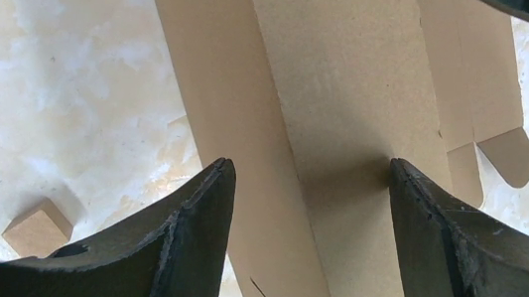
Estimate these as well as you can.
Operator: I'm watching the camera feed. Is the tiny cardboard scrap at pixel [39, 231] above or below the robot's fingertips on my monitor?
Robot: Below.
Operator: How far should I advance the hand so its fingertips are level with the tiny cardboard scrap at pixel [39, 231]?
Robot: 0.024m.
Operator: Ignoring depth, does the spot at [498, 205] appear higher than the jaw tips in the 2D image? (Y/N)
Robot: N.
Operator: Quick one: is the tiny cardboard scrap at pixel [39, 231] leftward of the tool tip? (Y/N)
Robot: Y.
